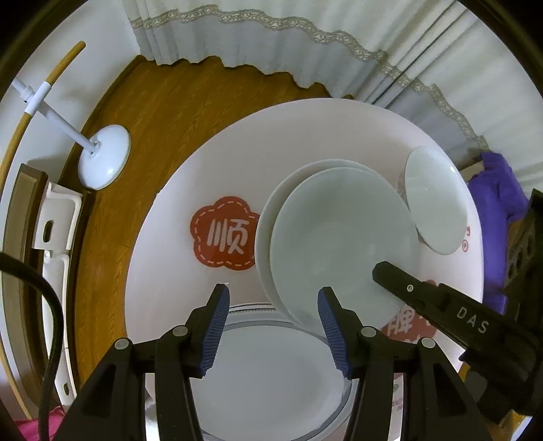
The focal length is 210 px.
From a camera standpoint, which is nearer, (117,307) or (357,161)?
(357,161)

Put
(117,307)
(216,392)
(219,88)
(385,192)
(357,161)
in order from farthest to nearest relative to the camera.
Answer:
1. (219,88)
2. (117,307)
3. (357,161)
4. (216,392)
5. (385,192)

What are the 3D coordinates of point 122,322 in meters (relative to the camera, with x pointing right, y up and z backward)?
(-0.761, -0.432, -0.824)

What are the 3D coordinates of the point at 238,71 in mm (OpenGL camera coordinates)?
(-199, 990, -974)

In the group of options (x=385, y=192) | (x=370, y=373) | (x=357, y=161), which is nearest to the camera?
(x=370, y=373)

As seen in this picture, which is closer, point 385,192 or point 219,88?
point 385,192

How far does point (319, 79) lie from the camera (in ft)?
3.034

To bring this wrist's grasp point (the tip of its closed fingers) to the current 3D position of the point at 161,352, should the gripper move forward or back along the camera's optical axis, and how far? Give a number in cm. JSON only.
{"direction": "back", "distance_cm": 7.5}

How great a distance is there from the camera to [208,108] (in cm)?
94.7

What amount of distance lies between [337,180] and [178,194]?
0.528 feet

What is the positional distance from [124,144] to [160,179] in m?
0.331

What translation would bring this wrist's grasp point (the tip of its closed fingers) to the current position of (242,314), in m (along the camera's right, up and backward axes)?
(-0.027, -0.037, -0.059)

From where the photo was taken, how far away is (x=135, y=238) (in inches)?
34.08

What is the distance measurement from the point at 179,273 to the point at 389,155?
318 mm

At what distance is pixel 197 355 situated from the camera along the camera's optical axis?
0.199 feet

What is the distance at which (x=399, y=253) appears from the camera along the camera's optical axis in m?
0.159

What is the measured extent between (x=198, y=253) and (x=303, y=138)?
0.612 ft

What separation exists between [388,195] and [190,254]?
19.5 cm

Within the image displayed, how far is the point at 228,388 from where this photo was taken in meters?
0.197

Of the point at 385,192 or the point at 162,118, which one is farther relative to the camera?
the point at 162,118

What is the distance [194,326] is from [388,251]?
0.159 m

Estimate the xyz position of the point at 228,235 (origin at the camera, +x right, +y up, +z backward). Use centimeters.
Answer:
(-4.4, 0.3, -21.2)

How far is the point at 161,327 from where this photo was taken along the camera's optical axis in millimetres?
193

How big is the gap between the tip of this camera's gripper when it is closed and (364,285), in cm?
8.2

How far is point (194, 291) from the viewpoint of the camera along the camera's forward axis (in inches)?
7.98

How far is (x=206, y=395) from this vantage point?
0.622ft

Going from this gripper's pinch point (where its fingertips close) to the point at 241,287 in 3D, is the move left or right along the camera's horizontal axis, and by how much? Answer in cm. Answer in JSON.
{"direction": "left", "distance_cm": 3.0}
